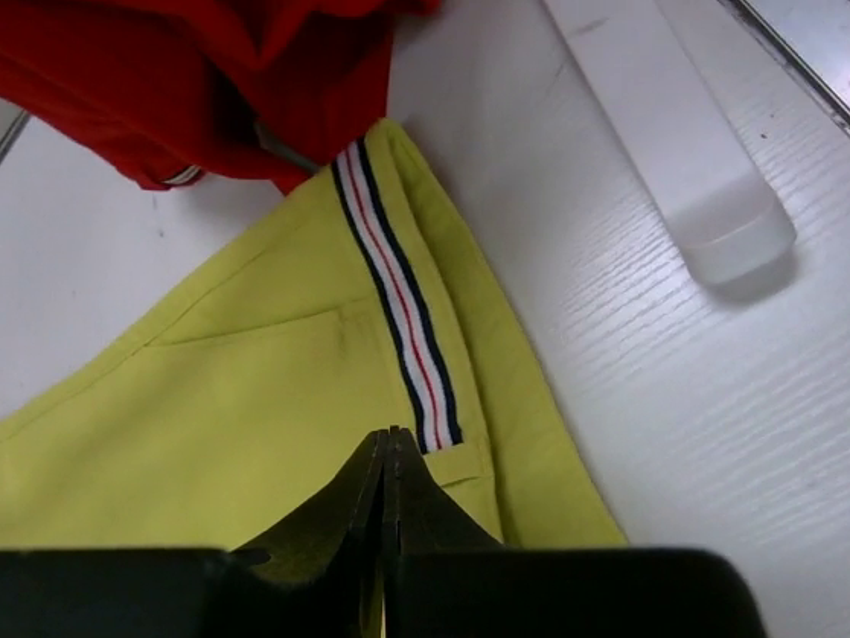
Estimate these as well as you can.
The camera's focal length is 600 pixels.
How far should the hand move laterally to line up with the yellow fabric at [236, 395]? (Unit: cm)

8.3 centimeters to the left

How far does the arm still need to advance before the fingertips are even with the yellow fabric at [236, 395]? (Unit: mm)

roughly 104 millimeters

